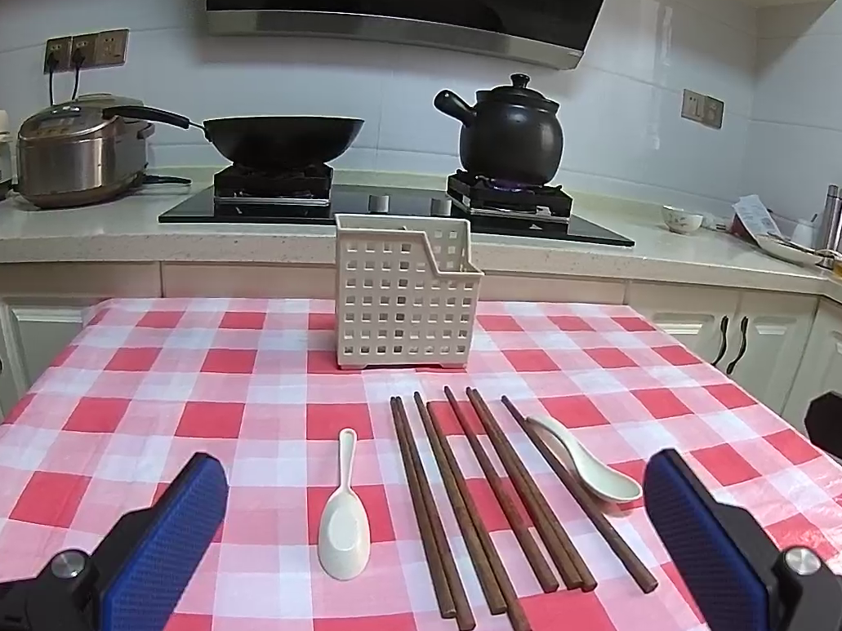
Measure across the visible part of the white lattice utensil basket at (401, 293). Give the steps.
True span ~ 14.6 cm
Edges: (335, 291), (480, 291)
Span in pixels = 480 - 335 = 145 px
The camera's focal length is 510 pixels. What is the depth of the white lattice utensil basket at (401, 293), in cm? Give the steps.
Depth = focal length * true span / span in pixels = 510 * 14.6 / 145 = 51.4 cm
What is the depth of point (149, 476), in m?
0.316
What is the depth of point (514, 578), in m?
0.276
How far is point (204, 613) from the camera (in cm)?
22.1
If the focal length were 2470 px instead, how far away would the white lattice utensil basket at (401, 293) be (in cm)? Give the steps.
Depth = focal length * true span / span in pixels = 2470 * 14.6 / 145 = 248.7 cm
